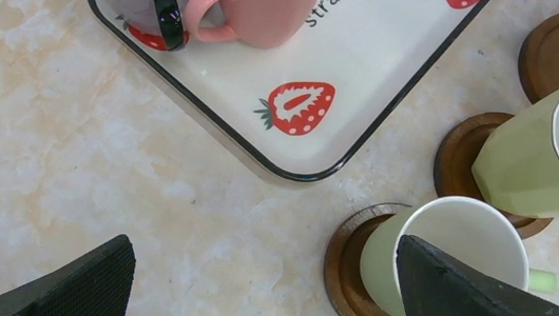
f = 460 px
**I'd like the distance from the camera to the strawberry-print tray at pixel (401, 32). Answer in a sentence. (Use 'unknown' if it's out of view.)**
I'd estimate 41.2cm.

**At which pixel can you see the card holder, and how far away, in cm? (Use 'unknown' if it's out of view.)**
unknown

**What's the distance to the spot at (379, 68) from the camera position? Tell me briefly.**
Roughly 40.1cm.

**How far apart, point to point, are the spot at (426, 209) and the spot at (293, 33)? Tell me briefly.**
Straight line: 18.6cm.

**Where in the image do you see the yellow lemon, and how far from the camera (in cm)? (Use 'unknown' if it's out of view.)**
unknown

